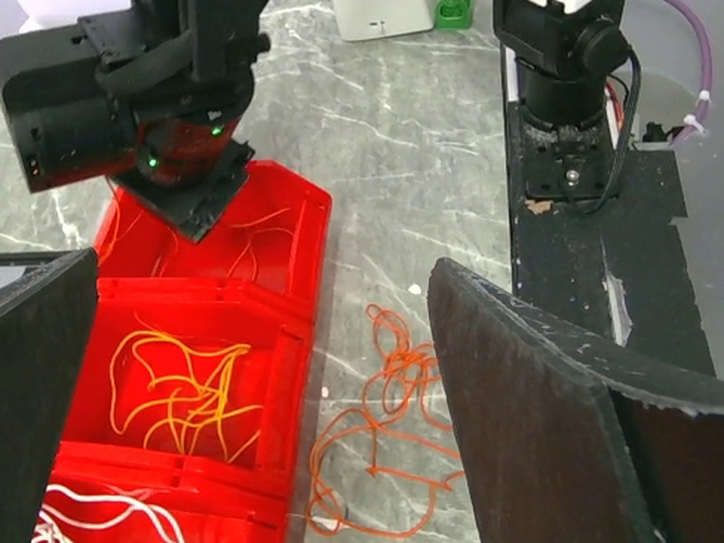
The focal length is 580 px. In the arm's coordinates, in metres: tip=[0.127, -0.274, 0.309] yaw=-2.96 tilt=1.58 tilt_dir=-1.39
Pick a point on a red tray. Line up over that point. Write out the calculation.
Red tray: at (212, 315)
Going straight down, the gripper lands at: (403, 515)
Gap right in the image ≈ -0.116 m
Gap up in the image ≈ 0.124 m
Image right, in the arm's axes = (cos(yaw), sin(yaw)) = (cos(-2.96), sin(-2.96)) = (-0.984, -0.181)
Image up, in the arm's axes = (-sin(yaw), cos(yaw)) = (0.181, -0.984)
Move = gap right · image right + gap up · image up = -0.116 · (-0.984, -0.181) + 0.124 · (0.181, -0.984) = (0.137, -0.101) m
Target = tip + move = (0.127, -0.274) + (0.137, -0.101) = (0.264, -0.375) m
Distance to move = √(0.137² + (-0.101)²) = 0.170 m
Lined up before the move (within 0.02 m)? 0.170 ≥ 0.02, so no
